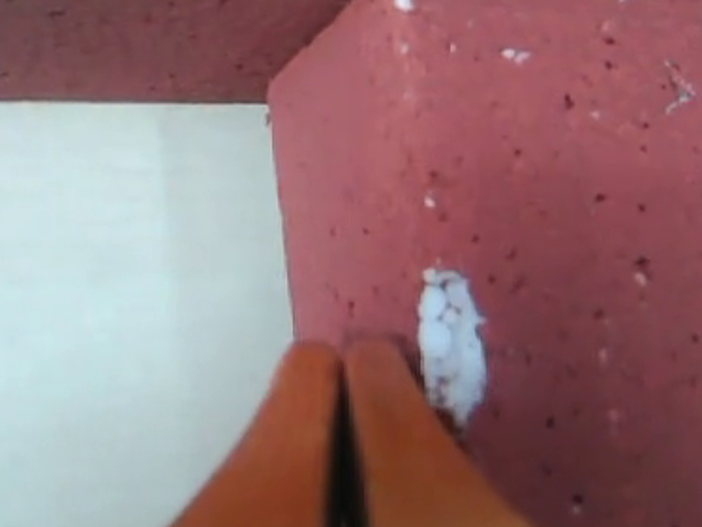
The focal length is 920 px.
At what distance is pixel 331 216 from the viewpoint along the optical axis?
0.462 feet

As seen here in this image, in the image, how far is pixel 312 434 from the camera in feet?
0.304

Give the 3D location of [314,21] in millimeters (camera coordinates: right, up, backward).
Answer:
(-6, 38, -141)

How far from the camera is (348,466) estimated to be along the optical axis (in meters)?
0.101

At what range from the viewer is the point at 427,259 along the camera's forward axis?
11.5 centimetres

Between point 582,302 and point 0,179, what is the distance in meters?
0.097

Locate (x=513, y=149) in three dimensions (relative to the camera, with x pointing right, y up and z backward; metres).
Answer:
(0.022, 0.015, -0.123)

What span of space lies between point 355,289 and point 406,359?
1.9 centimetres

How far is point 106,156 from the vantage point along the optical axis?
0.536 feet

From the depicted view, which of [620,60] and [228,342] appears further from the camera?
[228,342]

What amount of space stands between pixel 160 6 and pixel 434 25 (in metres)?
0.040

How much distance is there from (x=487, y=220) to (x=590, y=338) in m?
0.020

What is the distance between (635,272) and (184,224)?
0.263 feet

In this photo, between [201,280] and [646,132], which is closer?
[646,132]

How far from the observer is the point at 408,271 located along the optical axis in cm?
11.7

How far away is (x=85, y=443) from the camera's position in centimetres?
15.3

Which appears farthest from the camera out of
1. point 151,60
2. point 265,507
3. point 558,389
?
point 151,60

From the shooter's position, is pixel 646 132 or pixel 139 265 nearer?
pixel 646 132

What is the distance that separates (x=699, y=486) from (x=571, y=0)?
0.223 feet

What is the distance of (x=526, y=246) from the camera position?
0.120 meters

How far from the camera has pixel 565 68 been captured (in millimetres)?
129

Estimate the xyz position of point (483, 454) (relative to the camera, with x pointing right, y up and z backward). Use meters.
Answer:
(0.015, -0.022, -0.112)

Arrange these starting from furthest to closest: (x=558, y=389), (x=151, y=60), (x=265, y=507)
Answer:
(x=151, y=60) > (x=558, y=389) > (x=265, y=507)
